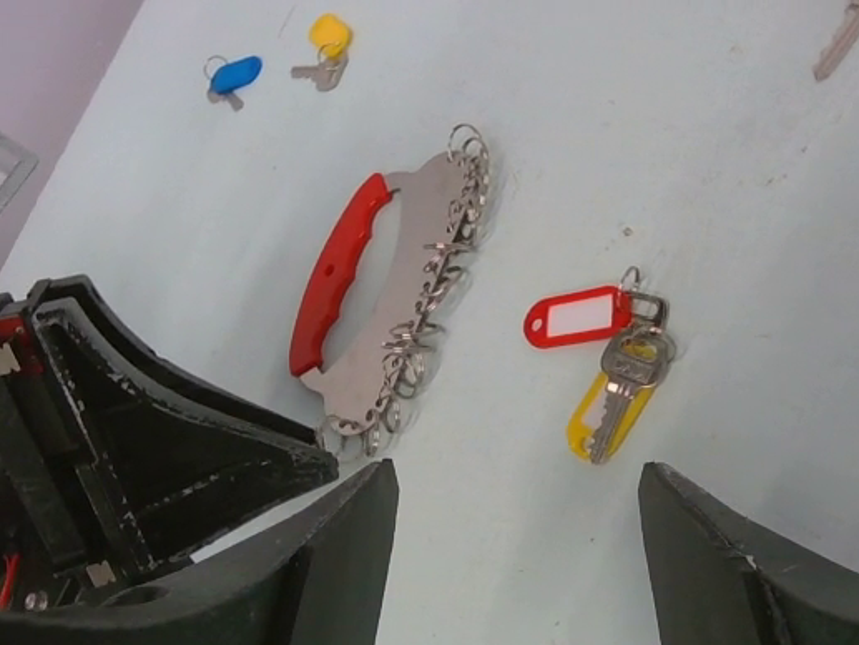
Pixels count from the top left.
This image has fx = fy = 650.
Operator: If the silver key at [841, 42] is struck on the side facing toward the red grip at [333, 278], which way does it get knocked from the camera's view, left or right?
Robot: right
Operator: For the shortest reach from an image edge to the blue tag at [240, 73], should the arm enter from the right or left edge?
Robot: left
Operator: In an unaltered print of this photo, which half, right or left, should you tell a friend to check for the red tag at [593, 315]?
Robot: right
Operator: Suppose something hits the silver key at [841, 42] on the side next to the yellow tag at [333, 37]. Does the silver key at [841, 42] move right or left in the image?
Robot: right
Operator: The blue tag at [240, 73] would linger in the frame longest under a pan in which direction, left or right?
Robot: left
Operator: Is the gripper's left side, from the camera's view, the side facing the red grip?
Robot: yes
